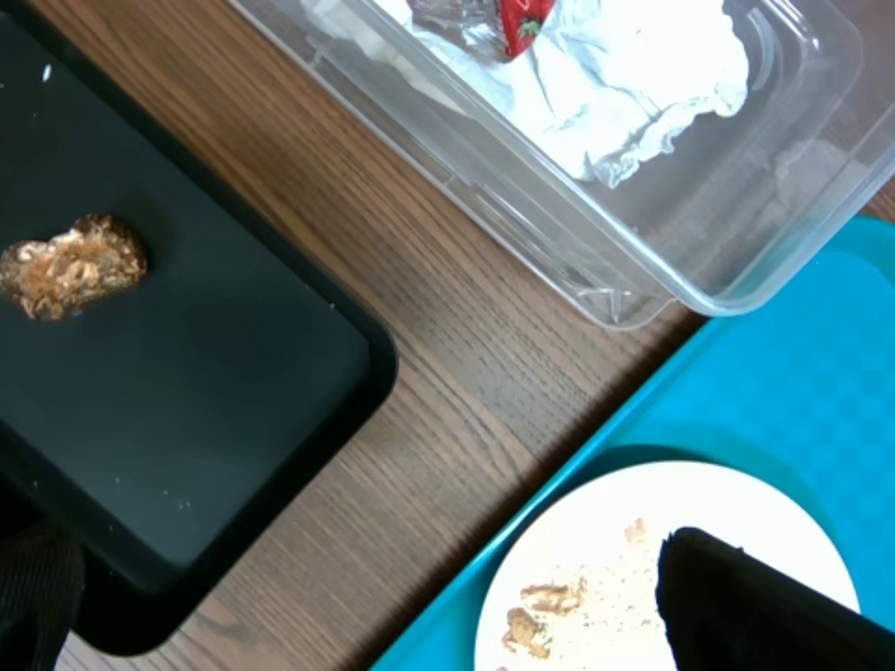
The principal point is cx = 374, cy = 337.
(1) Estimate the camera-relative 3D coordinates of the small brown food scrap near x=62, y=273. Units: centimeters. Axes: x right, y up, z backward.
Solution: (-13.7, 2.9, -26.6)
